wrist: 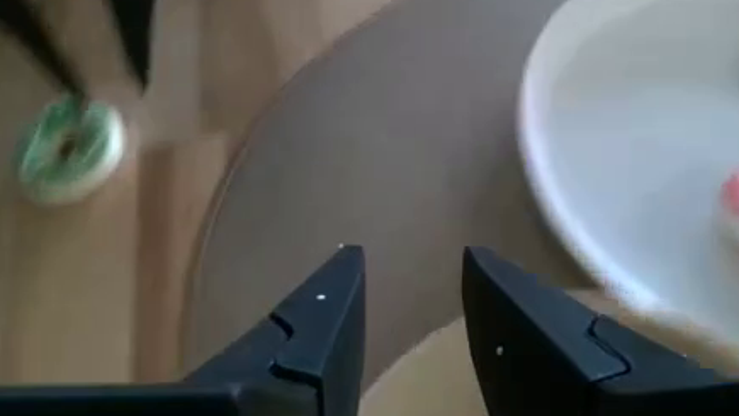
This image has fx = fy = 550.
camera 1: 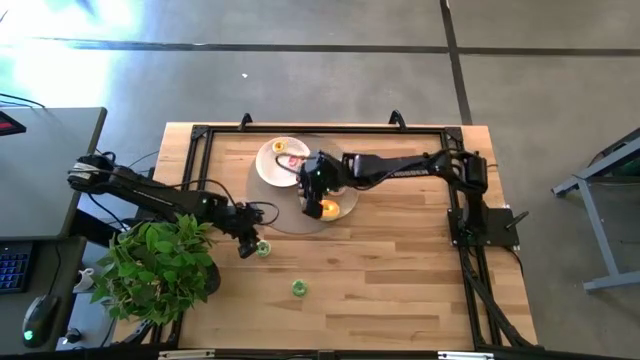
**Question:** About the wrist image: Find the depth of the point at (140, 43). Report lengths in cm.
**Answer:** 23.4

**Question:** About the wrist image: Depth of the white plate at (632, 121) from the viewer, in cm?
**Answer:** 25.3

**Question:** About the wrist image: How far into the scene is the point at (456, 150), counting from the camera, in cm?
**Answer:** 25.8

